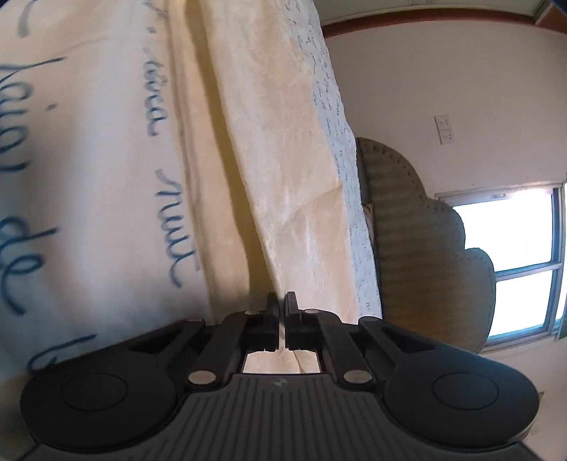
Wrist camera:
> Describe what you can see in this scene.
The view is tilted and shows pale fabric with blue squiggly marks filling much of the left side. Beyond it are a brown padded panel with a wavy edge, a plain wall and a bright opening. The dark fingers of a gripper reach in from the bottom.
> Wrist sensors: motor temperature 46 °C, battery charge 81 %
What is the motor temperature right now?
The motor temperature is 46 °C.
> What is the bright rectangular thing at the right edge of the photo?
It is a window with daylight coming through it.
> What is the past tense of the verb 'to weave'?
The usual past tense of 'weave' is 'wove'.
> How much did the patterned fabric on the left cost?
I can't tell what the fabric cost from a photo.
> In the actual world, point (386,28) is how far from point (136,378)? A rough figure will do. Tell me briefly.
Going straight from point (386,28) to point (136,378) covers 1.9 m.
